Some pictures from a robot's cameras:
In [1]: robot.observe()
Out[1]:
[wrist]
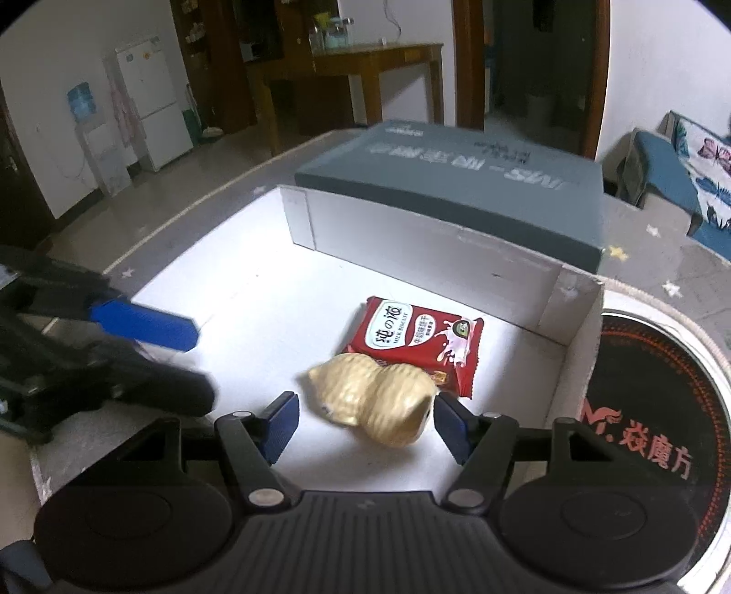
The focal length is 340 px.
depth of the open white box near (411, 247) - 0.247 m
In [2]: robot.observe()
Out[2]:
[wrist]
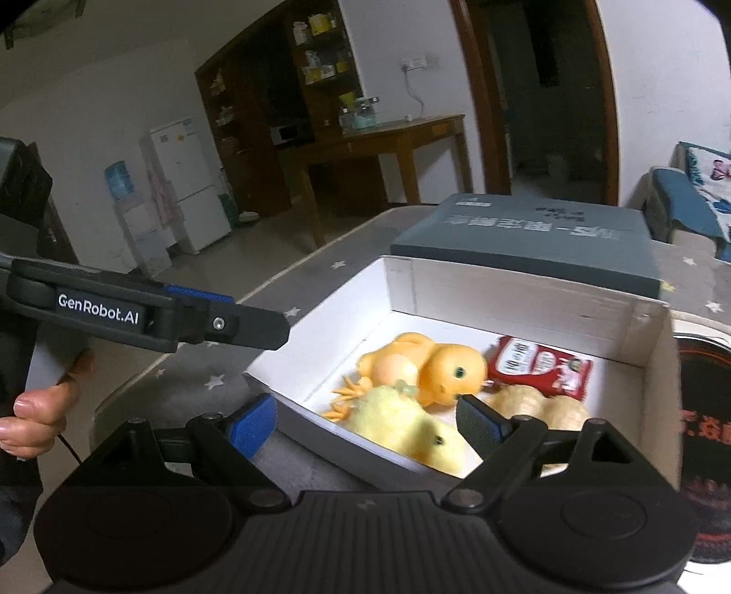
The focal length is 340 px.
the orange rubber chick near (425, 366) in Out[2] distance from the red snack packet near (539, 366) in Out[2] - 0.087 m
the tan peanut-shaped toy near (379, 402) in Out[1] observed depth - 0.168 m
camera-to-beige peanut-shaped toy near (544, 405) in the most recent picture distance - 0.180 m
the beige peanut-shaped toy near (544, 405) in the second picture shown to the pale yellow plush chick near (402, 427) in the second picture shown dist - 0.088 m
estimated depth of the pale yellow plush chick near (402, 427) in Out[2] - 0.179 m
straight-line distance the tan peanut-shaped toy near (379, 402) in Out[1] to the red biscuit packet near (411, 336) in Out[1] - 0.054 m
